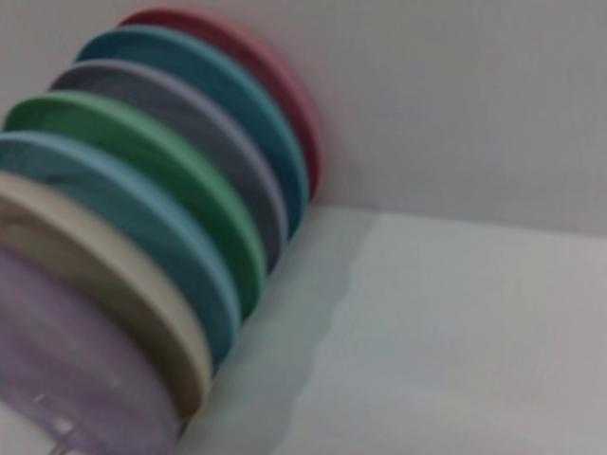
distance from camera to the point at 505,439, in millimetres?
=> 304
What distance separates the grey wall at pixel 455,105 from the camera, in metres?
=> 0.36
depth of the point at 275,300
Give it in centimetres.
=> 42
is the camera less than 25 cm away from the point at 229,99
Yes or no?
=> No.
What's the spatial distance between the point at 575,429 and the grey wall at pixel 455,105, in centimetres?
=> 19
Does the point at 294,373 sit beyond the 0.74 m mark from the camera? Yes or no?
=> No.
